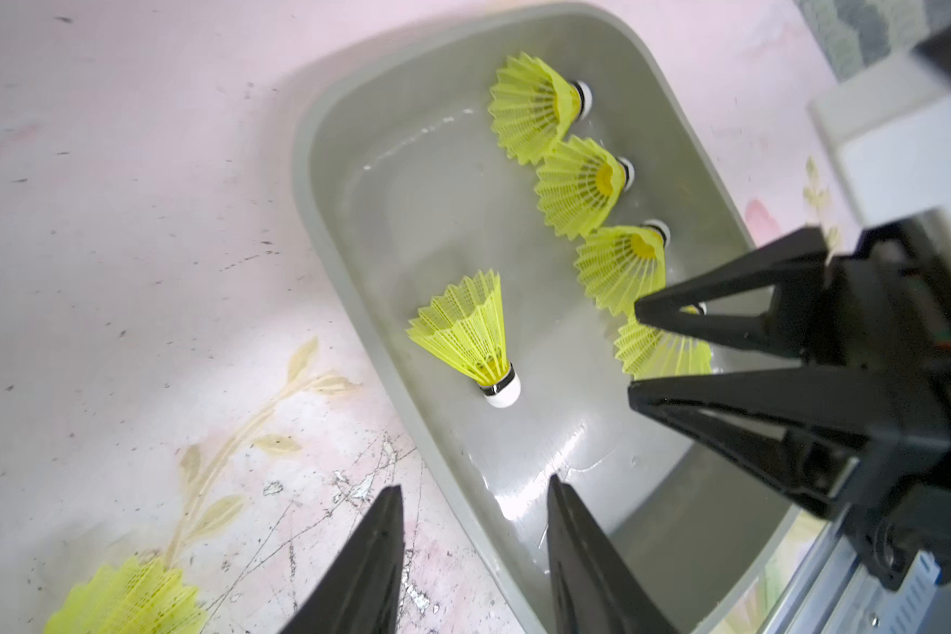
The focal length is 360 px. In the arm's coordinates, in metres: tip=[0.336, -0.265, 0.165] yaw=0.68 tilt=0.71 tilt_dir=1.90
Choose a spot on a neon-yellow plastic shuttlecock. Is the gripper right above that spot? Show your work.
Neon-yellow plastic shuttlecock: at (137, 599)
Spot straight below the gripper: (426, 447)
Gap right in the picture ≈ -0.137 m
Gap up in the picture ≈ -0.073 m
Picture right, in the arm's axes = (cos(yaw), sin(yaw)) = (cos(0.68), sin(0.68)) = (0.778, 0.629)
Picture up, in the arm's axes = (-sin(yaw), cos(yaw)) = (-0.629, 0.778)
Move = gap right · picture right + gap up · picture up = -0.137 · (0.778, 0.629) + (-0.073) · (-0.629, 0.778) = (-0.061, -0.143) m
Goal = tip + move = (0.336, -0.265) + (-0.061, -0.143) = (0.275, -0.408) m
Distance to move = √((-0.061)² + (-0.143)²) = 0.155 m
Lined up (within 0.02 m)? 0.155 ≥ 0.02, so no
